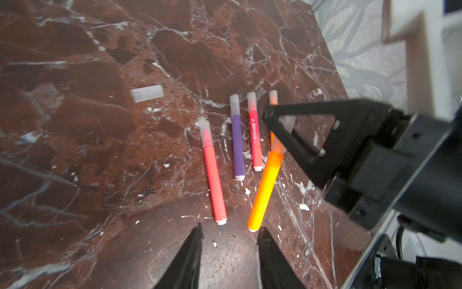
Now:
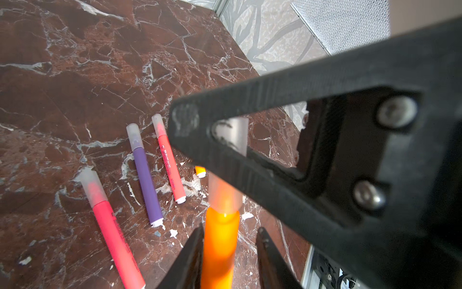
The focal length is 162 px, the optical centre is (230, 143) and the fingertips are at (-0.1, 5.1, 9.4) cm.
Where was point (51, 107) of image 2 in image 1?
[189, 66]
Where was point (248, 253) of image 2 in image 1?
[298, 238]
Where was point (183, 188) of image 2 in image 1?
[261, 160]
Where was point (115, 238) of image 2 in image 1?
[214, 175]
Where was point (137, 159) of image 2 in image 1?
[233, 123]
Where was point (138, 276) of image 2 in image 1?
[223, 209]
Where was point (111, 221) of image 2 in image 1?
[214, 162]
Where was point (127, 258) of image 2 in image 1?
[219, 192]
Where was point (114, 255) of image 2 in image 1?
[211, 186]
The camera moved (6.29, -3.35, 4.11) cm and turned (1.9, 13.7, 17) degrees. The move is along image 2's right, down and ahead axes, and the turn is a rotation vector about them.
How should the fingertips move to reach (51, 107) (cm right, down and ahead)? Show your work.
Match in image 1: (189, 66)
Lens distortion: small
Without the rotation = (189, 66) rotated by (-1.9, -13.7, -17) degrees = (123, 87)
Disparity in x = 123 - 51 = 72 px
Pixels from centre = 123 - 230 = -107 px
Depth = (focal length * move right - pixels from centre * move ahead) / disparity = (162 * 6.29 - (-107) * 4.11) / 72 = (1018.98 - (-439.77)) / 72 = 1458.75 / 72 = 20.3 cm
Right of the camera: about -22.4 cm
Down from the camera: about -4.2 cm
Offset = (right, down, depth) - fingertips = (-22.4, -4.2, 20.3) - (-0.1, 5.1, 9.4) = (-22.3, -9.3, 10.9) cm
Is that point where the fingertips would close? no
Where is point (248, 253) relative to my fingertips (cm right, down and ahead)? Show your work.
Match in image 1: (298, 238)
Lens distortion: small
Without the rotation = (298, 238) rotated by (-1.9, -13.7, -17) degrees = (280, 220)
Disparity in y = 220 - 253 = -33 px
Pixels from centre = 220 - 143 = 77 px
Depth = (focal length * move down - pixels from centre * move ahead) / disparity = (162 * (-3.35) - 77 * 4.11) / (-33) = (-542.7 - 316.47) / (-33) = -859.17 / (-33) = 26.0 cm
Right of the camera: about 2.9 cm
Down from the camera: about 16.5 cm
Offset = (right, down, depth) - fingertips = (2.9, 16.5, 26.0) - (-0.1, 5.1, 9.4) = (3.0, 11.4, 16.6) cm
Is that point where the fingertips would close? no
